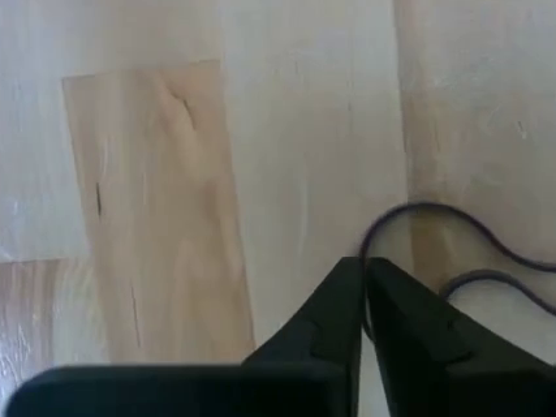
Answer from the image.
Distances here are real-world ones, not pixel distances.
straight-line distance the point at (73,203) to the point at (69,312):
2.8 centimetres
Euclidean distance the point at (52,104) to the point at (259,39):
4.9 centimetres
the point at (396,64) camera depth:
8.1 centimetres
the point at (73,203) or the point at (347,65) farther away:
the point at (73,203)
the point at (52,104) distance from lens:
9.9 centimetres
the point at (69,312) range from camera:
11.1 centimetres
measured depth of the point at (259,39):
8.6 centimetres
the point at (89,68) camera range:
9.6 centimetres
